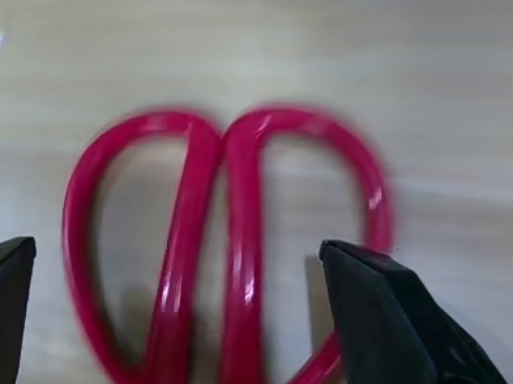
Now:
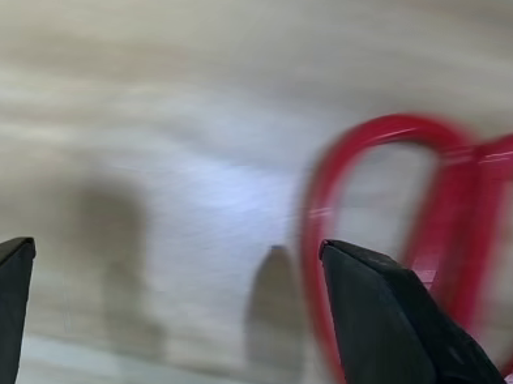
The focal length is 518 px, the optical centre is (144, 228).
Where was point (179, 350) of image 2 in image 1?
out of view
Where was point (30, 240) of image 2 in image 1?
on the gripper
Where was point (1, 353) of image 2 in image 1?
on the gripper
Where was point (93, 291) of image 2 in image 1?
out of view
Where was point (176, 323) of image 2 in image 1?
out of view
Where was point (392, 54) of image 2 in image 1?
out of view
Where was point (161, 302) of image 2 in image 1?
out of view
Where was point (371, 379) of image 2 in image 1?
on the gripper
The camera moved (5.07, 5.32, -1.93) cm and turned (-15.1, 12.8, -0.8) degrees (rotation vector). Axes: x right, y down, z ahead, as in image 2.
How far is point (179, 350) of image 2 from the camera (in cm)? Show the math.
Match in image 1: out of view, so can't triangulate
Depth ~ 15.0 cm
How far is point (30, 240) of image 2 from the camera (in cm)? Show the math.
Match in image 1: it moves with the camera, so can't triangulate
Depth ~ 12.6 cm
